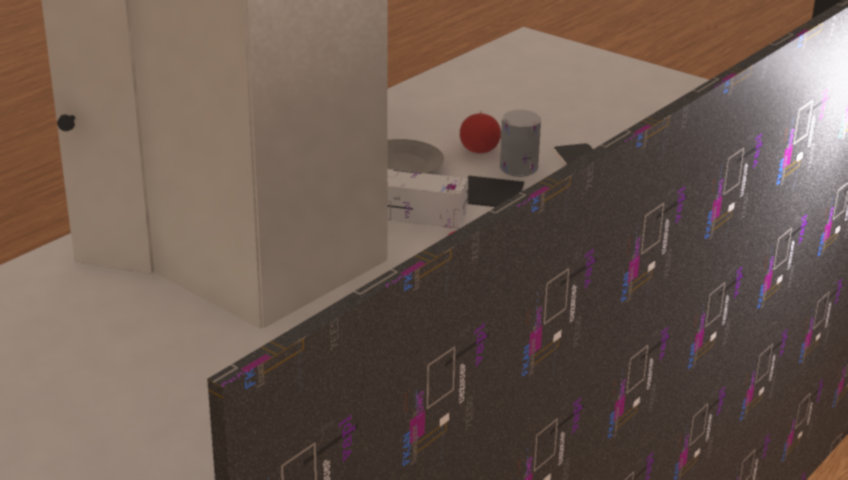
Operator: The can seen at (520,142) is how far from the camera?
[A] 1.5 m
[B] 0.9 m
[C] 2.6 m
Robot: [C] 2.6 m
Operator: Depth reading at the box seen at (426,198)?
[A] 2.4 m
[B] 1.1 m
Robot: [A] 2.4 m
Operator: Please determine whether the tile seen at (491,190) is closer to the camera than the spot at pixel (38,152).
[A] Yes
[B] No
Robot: [A] Yes
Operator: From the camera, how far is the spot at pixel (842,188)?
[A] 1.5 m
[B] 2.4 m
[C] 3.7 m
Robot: [B] 2.4 m
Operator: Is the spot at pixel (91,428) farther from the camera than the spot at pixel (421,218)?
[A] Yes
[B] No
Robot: [B] No
